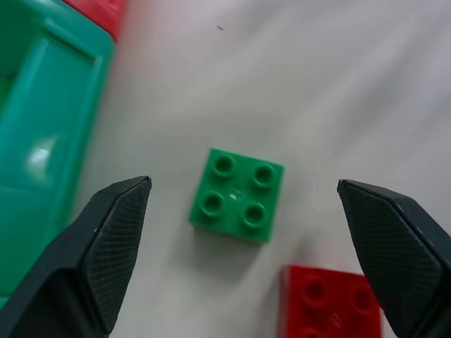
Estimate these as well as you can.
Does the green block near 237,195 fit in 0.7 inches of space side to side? No.
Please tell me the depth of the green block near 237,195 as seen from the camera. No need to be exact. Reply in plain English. I'd say 4 inches.
